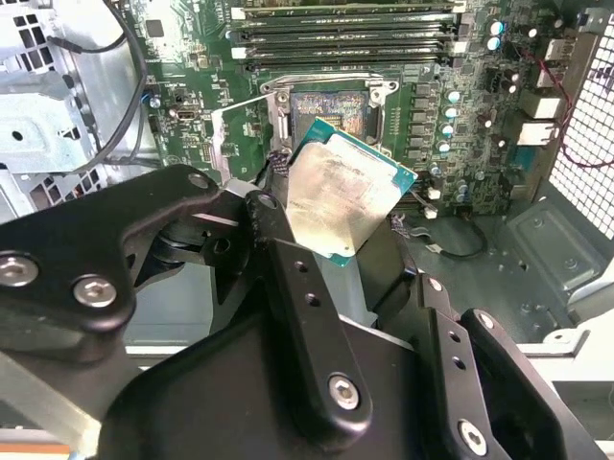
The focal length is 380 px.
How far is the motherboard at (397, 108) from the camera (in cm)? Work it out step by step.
Physical size ≈ 30.0 cm
Edges: (148, 108), (558, 108)
Size in the image = 558 - 148 = 410 px
Distance from the camera = focal length * physical size / size in the image = 380 * 30.0 / 410 = 27.8 cm
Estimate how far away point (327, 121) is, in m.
0.296
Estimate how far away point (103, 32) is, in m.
0.275
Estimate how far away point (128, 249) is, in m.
0.078
